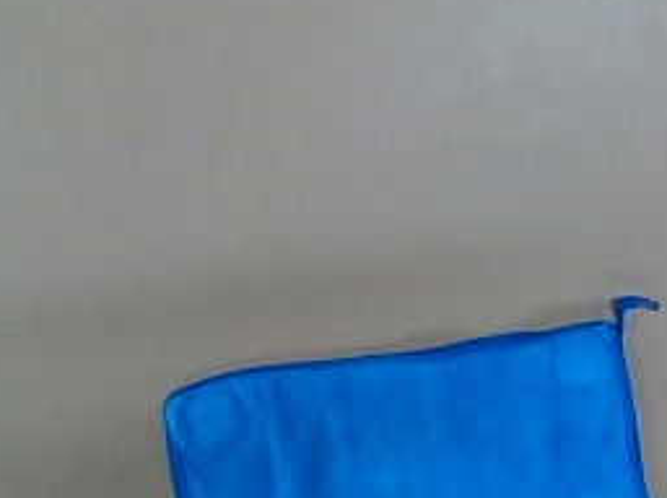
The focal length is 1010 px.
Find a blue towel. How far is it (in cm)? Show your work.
Position in the image: (481, 455)
Opposite edges: (177, 495), (634, 422)
Size in the image = √((634 - 177)² + (495 - 422)²) = 463 px
Actual size ≈ 28.8 cm
Distance = focal length · actual size / size in the image = 1010 · 28.8 / 463 = 62.8 cm
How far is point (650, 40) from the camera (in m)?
0.588
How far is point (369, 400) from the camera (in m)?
0.621
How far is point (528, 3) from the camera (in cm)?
58.6
